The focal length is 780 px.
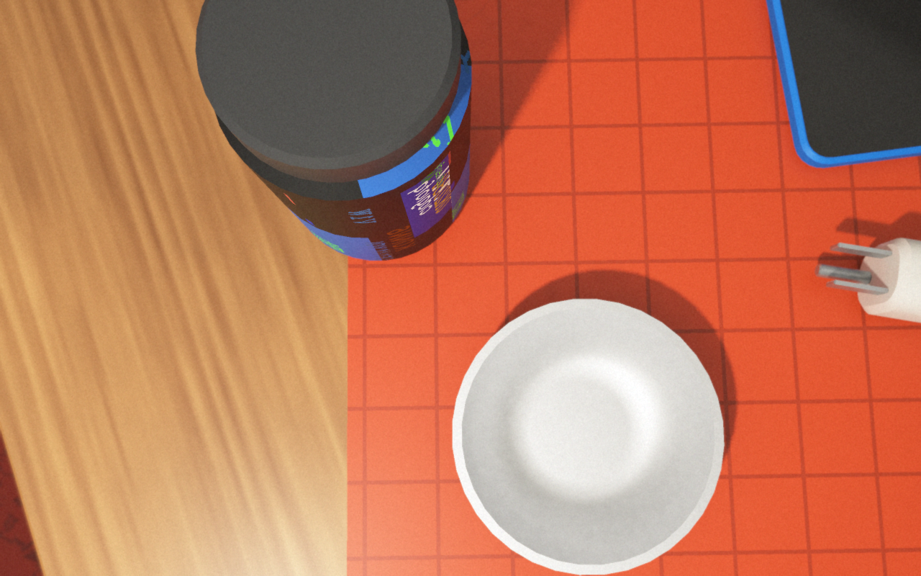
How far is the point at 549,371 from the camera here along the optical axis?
27.3 cm

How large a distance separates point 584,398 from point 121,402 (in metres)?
0.164

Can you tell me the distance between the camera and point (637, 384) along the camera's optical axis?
27.1cm

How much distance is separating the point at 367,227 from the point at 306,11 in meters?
0.065

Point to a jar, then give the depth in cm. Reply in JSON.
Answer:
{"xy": [347, 112], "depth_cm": 17.2}

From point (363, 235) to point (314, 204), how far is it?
0.037 meters

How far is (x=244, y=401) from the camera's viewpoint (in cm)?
27.7

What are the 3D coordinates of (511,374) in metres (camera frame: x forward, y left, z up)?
(0.268, -0.017, -0.030)

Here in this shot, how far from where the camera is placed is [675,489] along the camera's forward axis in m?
0.257

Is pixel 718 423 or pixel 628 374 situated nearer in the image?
pixel 718 423

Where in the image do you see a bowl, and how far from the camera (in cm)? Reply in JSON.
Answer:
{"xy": [588, 436], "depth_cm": 27.1}

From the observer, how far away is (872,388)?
276mm

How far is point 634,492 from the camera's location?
265 mm

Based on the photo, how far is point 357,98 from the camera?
17.2cm

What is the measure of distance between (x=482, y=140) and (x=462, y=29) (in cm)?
9.5

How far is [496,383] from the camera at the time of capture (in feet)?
0.869

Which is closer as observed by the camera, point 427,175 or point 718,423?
point 427,175

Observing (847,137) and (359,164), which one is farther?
(847,137)

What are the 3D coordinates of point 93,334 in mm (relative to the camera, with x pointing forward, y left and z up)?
(281, 132, -17)
